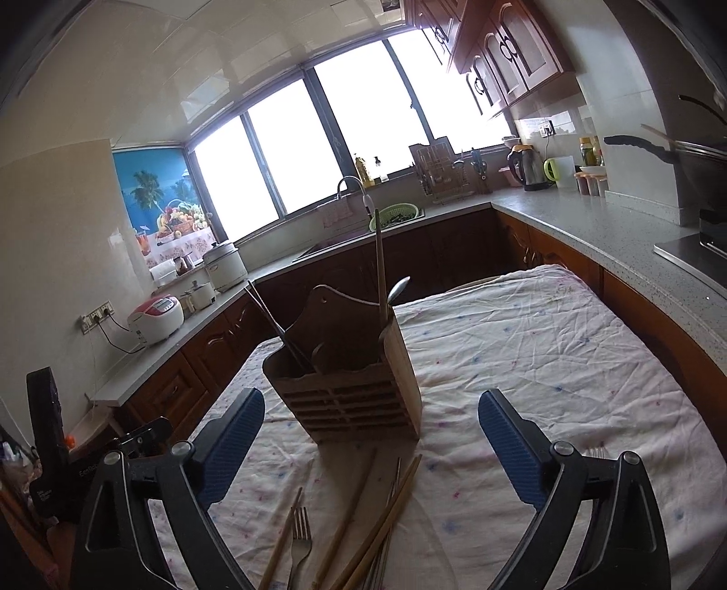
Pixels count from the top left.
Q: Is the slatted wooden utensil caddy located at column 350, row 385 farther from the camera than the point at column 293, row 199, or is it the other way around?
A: Looks like the point at column 293, row 199.
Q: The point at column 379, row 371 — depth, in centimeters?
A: 26 cm.
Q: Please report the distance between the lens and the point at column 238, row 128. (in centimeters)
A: Roughly 188 cm from the viewpoint.
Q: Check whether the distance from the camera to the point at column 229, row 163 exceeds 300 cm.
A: no
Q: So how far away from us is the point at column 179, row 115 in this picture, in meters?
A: 1.41 m, roughly.
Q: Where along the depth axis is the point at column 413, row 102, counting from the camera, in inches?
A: It's 64 in away.
